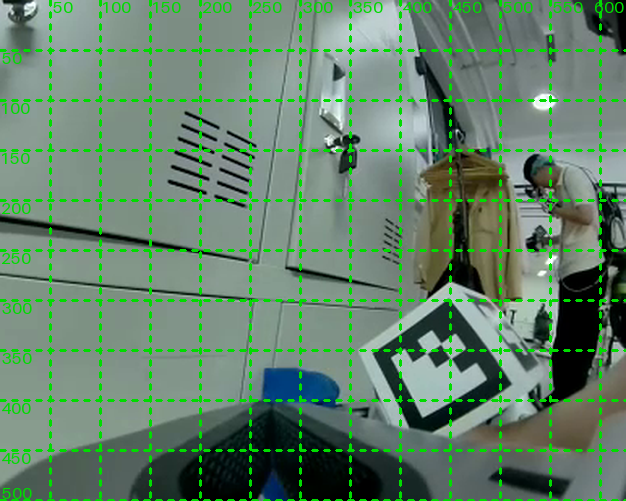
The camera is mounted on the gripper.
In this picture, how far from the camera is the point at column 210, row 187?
Estimated at 16.8 centimetres.
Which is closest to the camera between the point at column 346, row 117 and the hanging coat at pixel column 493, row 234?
The point at column 346, row 117, by the look of it.
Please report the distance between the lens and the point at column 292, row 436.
I'd estimate 8.0 centimetres.
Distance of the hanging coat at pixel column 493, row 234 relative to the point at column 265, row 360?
It comes to 140.0 centimetres.
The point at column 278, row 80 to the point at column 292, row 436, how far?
Close to 28.4 centimetres.
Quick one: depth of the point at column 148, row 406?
About 12.4 centimetres.
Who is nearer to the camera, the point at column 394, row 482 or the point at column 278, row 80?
The point at column 394, row 482 is the nearer one.
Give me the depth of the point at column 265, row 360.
20.1 centimetres, roughly.
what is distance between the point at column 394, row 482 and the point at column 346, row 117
Estimated: 33.8 centimetres.
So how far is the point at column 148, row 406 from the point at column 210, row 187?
Approximately 16.6 centimetres.
